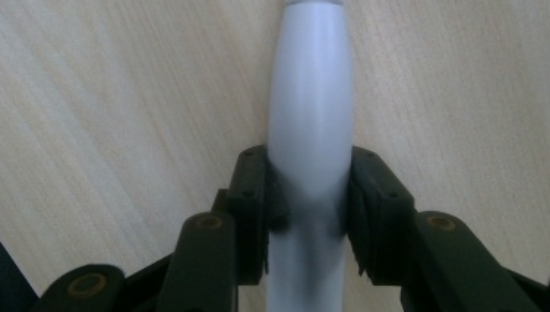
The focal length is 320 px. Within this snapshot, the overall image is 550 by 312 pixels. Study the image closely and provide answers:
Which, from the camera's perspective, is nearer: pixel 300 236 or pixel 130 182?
pixel 300 236

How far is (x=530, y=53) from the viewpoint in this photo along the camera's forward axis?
0.352 ft

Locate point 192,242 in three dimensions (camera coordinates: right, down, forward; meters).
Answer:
(-0.017, 0.017, 0.064)

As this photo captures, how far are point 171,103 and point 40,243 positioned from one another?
0.258 ft

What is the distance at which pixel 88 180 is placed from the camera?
120 mm

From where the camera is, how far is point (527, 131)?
0.376 ft

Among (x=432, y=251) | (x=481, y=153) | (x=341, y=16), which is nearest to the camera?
(x=432, y=251)

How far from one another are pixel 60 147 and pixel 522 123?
0.556 feet

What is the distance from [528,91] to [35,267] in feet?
0.656

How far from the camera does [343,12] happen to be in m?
0.086

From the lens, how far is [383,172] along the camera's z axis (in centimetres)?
8.4

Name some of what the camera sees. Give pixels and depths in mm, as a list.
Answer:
- white handle [310,120]: 83 mm

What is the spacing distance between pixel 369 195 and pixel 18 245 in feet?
0.449

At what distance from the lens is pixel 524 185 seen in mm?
121

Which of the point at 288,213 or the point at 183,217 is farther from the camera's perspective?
the point at 183,217

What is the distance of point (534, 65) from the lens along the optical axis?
10.8cm

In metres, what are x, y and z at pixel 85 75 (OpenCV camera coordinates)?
(-0.067, -0.029, 0.112)

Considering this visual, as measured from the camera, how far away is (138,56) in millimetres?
111
